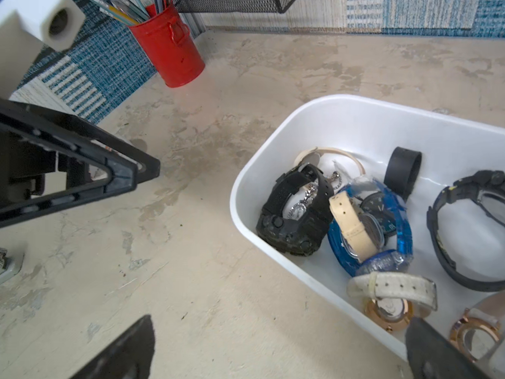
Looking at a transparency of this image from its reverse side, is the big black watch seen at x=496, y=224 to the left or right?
left

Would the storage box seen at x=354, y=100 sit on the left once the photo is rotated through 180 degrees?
yes

